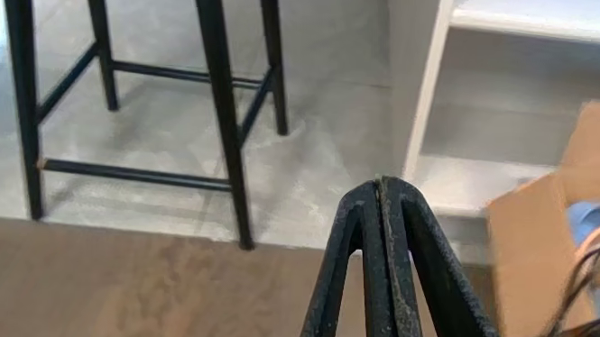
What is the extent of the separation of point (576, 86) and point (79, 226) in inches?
41.41

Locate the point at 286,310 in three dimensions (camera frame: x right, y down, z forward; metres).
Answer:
(-0.022, 0.240, 0.971)

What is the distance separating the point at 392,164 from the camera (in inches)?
51.27

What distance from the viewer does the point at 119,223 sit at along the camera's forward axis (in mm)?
1118

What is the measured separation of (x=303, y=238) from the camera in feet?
3.619

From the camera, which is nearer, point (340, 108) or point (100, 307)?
point (100, 307)

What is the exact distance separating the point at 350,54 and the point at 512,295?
1.022m

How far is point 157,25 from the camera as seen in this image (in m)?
1.750

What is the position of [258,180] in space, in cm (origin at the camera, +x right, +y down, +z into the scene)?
(-8.6, 2.6, 123.3)

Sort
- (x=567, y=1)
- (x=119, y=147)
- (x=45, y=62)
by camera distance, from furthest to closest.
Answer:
(x=45, y=62)
(x=119, y=147)
(x=567, y=1)

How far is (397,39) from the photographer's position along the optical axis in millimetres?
1361

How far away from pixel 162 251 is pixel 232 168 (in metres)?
0.219

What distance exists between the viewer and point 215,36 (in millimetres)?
866

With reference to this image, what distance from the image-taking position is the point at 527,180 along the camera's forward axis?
42.33 inches

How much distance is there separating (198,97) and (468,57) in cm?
65.4

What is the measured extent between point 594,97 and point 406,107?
18.88 inches

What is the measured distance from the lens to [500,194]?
104.0cm

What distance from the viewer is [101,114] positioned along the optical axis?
1.386 metres

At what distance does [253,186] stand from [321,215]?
0.163m

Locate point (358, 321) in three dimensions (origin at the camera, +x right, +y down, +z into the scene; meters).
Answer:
(0.097, 0.253, 0.940)

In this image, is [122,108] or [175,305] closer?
[175,305]

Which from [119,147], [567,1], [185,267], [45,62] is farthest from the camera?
[45,62]
